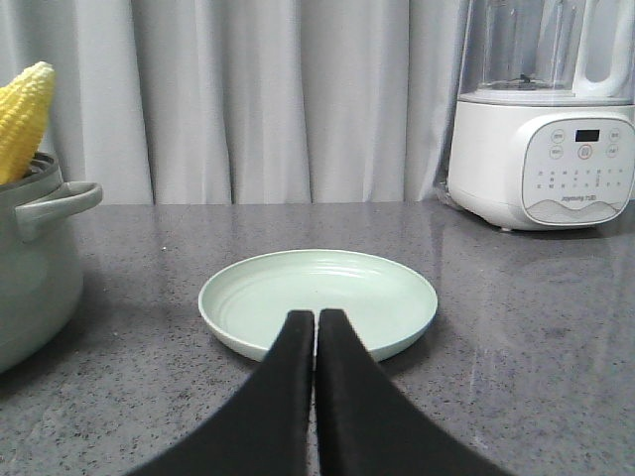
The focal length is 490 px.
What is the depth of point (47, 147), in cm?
73.5
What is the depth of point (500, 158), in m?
0.606
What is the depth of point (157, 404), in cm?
31.6
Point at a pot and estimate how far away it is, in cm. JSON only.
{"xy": [41, 267], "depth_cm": 33.7}
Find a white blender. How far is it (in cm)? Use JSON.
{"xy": [543, 153], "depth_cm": 57.5}
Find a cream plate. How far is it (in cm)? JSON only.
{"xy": [387, 299], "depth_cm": 42.5}
